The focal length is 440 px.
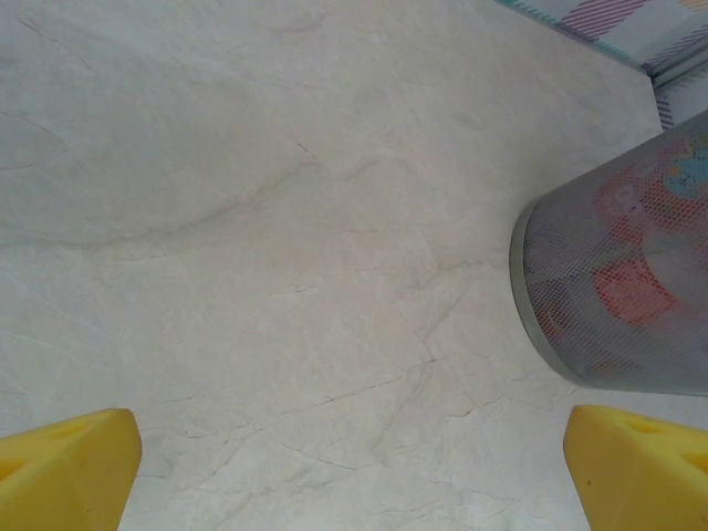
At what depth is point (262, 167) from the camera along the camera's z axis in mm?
322

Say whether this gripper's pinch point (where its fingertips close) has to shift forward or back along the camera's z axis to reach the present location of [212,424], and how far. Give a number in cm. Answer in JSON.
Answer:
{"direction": "forward", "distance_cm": 17.2}

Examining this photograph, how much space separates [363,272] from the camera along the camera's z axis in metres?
0.342

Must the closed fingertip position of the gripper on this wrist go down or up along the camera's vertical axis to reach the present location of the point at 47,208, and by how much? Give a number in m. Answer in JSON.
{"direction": "up", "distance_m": 0.069}

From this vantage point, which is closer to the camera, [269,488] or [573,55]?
[269,488]

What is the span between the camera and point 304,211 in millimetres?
330

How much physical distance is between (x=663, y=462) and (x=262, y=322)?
0.253 metres

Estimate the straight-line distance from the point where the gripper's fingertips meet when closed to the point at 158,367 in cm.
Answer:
20.2

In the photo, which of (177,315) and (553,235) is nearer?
(177,315)

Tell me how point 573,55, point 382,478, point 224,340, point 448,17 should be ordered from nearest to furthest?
point 224,340 < point 382,478 < point 448,17 < point 573,55

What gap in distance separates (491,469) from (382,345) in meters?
0.142

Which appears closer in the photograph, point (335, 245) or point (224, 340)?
point (224, 340)

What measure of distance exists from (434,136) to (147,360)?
31.4cm

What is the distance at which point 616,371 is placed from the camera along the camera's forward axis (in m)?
0.352

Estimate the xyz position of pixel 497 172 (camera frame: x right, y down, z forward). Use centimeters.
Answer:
(15.4, -9.8, 44.7)

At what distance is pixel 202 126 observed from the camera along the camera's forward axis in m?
0.308

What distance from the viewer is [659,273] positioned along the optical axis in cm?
30.5

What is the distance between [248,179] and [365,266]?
110mm

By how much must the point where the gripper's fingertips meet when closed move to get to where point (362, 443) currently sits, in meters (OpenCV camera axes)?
(0.010, 0.090, 0.216)

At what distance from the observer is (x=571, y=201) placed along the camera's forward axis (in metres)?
0.387

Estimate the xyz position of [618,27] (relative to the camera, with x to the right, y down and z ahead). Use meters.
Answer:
(0.392, -0.347, 0.621)

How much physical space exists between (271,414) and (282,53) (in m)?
0.281

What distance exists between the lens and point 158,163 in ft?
0.940

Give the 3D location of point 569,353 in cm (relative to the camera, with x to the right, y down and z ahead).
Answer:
(19.7, 7.7, 38.3)

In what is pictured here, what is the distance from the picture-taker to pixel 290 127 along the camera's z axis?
0.342 m

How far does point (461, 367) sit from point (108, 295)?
27.0cm

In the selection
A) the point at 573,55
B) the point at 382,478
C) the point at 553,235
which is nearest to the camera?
the point at 382,478
